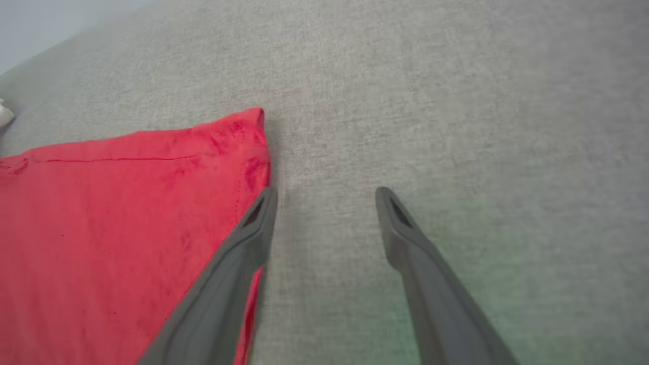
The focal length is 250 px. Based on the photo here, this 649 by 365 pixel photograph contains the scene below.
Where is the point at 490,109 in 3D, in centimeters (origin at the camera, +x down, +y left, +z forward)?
(-3.2, -7.5, 11.0)

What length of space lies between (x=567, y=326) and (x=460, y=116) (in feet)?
0.291

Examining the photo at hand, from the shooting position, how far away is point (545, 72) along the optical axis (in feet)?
0.360

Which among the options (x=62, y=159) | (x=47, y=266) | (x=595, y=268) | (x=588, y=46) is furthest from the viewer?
(x=62, y=159)

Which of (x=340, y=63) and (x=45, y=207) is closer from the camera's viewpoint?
(x=340, y=63)

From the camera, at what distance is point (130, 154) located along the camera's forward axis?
0.495ft

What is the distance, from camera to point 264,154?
0.125 meters

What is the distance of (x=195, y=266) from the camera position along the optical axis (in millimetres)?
115

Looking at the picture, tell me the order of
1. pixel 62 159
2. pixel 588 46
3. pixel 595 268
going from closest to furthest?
pixel 595 268, pixel 588 46, pixel 62 159

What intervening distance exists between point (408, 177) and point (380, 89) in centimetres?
4.9

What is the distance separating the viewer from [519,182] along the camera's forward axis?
98 millimetres

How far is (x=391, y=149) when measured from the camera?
11.4 cm

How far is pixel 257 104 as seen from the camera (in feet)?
0.468

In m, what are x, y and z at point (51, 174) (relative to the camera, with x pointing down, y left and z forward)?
(-0.004, 0.196, 0.170)

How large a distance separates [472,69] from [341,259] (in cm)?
10.9

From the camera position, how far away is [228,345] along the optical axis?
0.061 m

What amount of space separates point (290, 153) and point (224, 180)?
0.038 m

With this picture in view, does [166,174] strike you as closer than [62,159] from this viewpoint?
Yes

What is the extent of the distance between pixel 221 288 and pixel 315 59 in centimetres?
13.0

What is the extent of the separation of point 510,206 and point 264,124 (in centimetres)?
12.0

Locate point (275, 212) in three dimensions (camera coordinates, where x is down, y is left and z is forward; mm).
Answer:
(13, 19, 100)

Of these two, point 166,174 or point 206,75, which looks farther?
point 206,75

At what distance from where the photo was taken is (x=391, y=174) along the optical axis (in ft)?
0.362
